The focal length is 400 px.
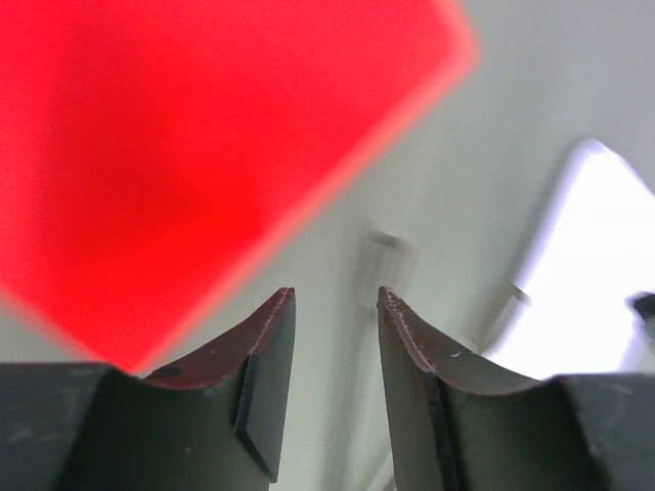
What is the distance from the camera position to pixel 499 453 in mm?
46

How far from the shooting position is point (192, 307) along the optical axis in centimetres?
23.6

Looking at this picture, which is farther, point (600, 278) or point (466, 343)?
point (600, 278)

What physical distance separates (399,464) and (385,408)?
0.792 feet

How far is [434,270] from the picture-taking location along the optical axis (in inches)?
12.68

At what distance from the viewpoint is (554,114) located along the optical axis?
34.9 cm

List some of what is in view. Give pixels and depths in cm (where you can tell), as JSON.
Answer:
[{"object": "tray", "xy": [588, 257], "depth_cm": 40.5}, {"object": "box", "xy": [206, 134]}]

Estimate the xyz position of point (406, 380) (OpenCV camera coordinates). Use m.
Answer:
(0.016, 0.029, 0.086)

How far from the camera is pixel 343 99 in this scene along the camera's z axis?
0.643ft

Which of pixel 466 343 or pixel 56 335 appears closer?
pixel 56 335

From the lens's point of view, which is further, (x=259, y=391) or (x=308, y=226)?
(x=308, y=226)

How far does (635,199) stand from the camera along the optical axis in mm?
419

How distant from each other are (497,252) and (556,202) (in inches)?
3.14

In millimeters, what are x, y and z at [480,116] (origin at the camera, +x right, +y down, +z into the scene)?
(117, -103, 315)

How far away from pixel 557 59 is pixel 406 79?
8.49 inches

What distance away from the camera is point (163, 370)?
0.074m

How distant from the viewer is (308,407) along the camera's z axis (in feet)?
0.966

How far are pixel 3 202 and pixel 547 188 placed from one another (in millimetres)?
394
